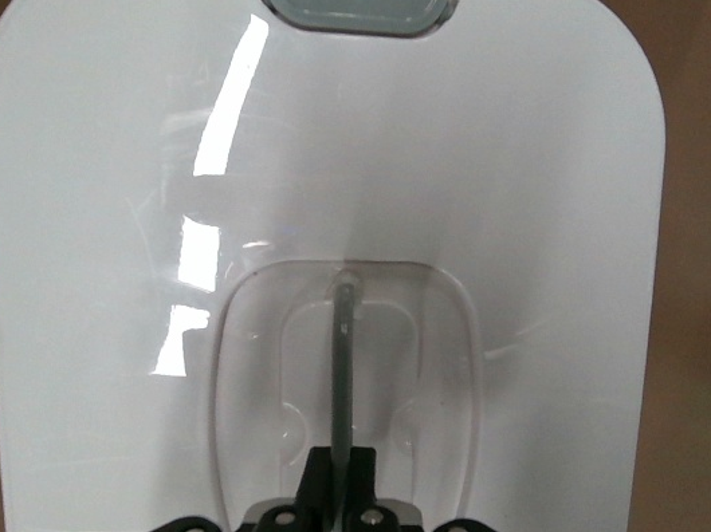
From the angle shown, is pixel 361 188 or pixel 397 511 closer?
pixel 397 511

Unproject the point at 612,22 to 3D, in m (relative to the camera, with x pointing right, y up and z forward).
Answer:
(0.086, 0.082, 0.173)

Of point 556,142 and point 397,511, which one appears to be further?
point 556,142

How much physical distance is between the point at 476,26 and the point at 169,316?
0.480ft

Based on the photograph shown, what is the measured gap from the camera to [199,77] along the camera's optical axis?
0.175 m

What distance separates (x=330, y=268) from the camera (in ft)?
0.618

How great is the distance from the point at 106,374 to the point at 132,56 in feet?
0.357

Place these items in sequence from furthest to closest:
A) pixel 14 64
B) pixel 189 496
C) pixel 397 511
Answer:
pixel 189 496 → pixel 14 64 → pixel 397 511

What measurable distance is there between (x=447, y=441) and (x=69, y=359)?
141 millimetres

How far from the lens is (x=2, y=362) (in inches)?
7.02

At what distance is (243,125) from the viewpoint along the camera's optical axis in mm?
179

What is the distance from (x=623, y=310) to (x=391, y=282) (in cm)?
8.7

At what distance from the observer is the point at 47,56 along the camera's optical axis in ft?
0.553

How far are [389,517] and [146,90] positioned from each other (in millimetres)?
150

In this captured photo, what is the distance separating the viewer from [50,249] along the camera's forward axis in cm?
17.8

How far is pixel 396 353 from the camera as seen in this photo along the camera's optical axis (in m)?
0.192

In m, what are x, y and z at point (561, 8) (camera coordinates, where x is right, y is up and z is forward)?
(0.069, 0.086, 0.173)

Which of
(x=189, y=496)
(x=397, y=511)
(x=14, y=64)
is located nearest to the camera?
(x=397, y=511)

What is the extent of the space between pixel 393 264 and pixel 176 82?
0.096 metres

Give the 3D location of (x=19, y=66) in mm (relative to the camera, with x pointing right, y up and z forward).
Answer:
(-105, 63, 168)

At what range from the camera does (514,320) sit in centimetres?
19.2

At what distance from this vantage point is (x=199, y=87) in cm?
17.5
